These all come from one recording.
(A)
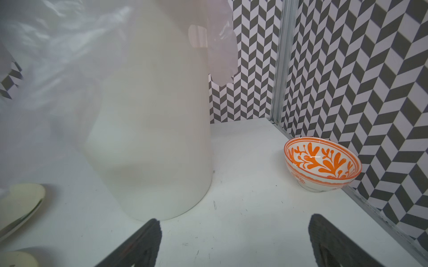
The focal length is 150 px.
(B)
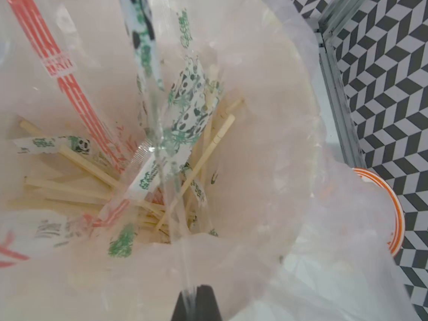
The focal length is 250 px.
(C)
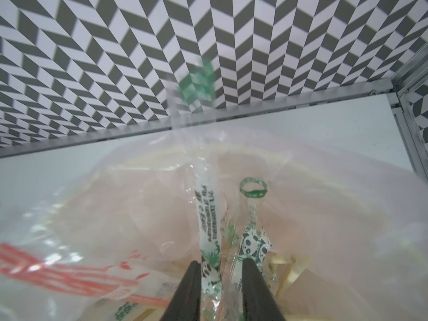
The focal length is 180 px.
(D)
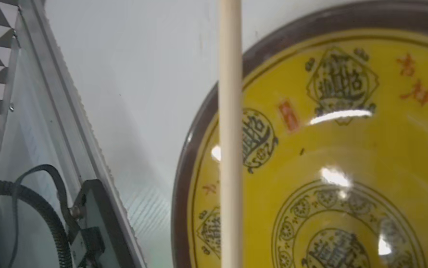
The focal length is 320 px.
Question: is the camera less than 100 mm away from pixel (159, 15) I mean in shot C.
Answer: no

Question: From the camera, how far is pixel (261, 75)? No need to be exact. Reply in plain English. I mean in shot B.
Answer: 192 mm, roughly.

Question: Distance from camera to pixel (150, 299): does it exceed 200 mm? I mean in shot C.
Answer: no

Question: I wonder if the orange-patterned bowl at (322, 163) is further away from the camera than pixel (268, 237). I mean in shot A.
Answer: yes

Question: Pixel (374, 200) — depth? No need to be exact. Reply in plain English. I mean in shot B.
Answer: Its depth is about 386 mm.

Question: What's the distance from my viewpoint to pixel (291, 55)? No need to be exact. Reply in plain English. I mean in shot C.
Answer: Close to 269 mm.

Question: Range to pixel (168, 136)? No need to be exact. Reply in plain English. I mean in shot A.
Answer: Somewhere near 159 mm.

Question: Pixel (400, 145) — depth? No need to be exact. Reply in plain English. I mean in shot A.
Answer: 221 mm or so.

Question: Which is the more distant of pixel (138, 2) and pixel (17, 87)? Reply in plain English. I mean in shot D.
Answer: Pixel (17, 87) is further.

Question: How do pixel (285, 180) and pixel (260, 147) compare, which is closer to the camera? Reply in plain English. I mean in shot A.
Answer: That's pixel (285, 180).

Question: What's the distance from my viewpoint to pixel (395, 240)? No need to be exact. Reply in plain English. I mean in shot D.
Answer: It's 94 mm away.

